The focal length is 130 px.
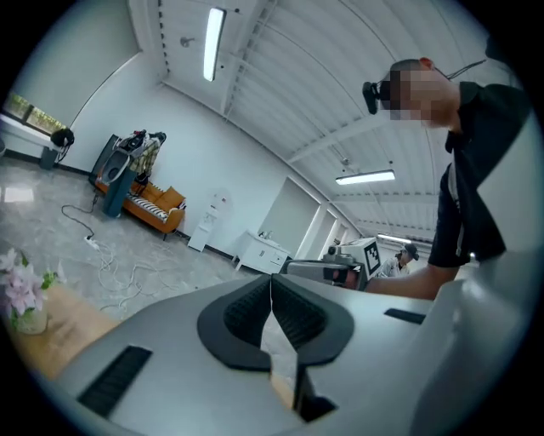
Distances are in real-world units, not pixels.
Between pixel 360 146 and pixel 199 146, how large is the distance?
10.262 feet

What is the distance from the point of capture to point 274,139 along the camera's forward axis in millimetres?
2736

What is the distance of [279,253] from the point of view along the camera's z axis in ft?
9.065

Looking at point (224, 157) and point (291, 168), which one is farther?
point (291, 168)

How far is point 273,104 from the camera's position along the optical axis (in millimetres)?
1835

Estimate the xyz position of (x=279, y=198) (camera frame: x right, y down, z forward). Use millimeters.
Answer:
(207, -371, 3254)

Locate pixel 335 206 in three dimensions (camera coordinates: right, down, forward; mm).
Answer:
(2094, -219, 3900)

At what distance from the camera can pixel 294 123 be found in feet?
6.787

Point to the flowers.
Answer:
(18,289)

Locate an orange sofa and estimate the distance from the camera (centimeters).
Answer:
(153, 204), 175.5 centimeters

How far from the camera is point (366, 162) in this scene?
6.429ft

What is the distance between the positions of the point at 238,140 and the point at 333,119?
6.717 ft

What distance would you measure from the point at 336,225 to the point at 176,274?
15.081 ft

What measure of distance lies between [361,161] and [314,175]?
1.429 meters

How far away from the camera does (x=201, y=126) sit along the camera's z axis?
2.299 metres

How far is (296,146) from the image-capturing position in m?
2.656

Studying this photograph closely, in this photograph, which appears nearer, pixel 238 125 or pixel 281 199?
pixel 238 125

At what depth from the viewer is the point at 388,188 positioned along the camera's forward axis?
2.150 meters

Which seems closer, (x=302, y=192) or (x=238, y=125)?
(x=238, y=125)
